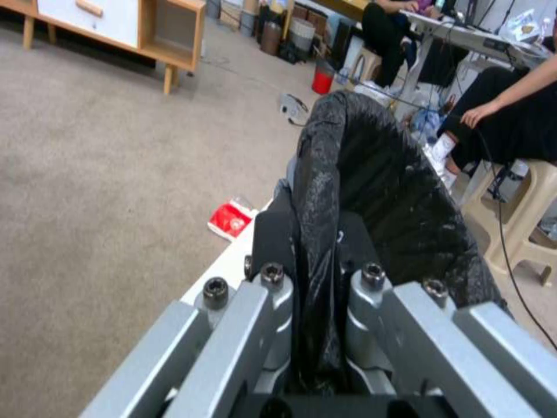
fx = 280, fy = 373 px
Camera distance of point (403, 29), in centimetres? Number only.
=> 230.9
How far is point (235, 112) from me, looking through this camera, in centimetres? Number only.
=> 173.4
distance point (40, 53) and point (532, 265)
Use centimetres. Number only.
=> 278.3
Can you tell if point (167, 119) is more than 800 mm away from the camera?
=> yes
